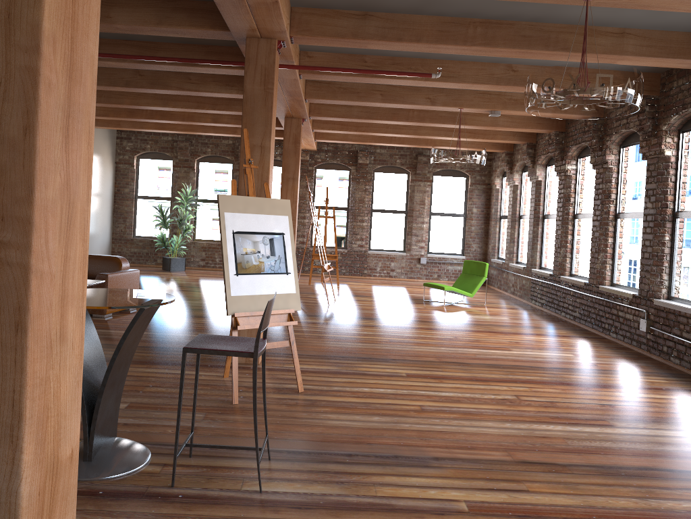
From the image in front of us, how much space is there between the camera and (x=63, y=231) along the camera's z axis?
1392mm

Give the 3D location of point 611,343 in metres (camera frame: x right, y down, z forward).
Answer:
(3.48, 1.46, 7.84)

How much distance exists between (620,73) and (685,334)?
3.78 metres

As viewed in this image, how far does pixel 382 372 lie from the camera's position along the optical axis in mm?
5647

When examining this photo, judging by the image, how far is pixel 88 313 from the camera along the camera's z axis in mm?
3488

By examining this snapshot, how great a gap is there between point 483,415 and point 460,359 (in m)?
1.87

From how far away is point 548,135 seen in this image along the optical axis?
1092cm

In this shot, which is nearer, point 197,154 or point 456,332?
point 456,332

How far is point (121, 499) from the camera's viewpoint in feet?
9.52

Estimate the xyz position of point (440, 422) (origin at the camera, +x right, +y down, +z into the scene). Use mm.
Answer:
(690, 1373, 4321)

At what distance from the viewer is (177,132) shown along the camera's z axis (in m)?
13.0

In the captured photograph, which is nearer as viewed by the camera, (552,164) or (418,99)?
(418,99)

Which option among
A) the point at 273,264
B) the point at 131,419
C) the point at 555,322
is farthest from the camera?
the point at 555,322

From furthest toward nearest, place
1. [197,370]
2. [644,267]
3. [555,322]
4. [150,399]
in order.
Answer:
[555,322] > [644,267] > [150,399] > [197,370]

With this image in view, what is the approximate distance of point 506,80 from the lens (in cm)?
714

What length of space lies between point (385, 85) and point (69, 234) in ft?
24.8

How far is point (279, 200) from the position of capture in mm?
5083

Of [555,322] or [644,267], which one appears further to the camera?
[555,322]

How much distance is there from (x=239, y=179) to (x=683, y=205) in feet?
16.8

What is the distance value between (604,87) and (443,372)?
10.0 ft

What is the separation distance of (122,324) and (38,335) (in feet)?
21.0

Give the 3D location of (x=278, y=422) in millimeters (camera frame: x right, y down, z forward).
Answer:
(-462, 1312, 4115)

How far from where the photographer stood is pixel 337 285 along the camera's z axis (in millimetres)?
12939
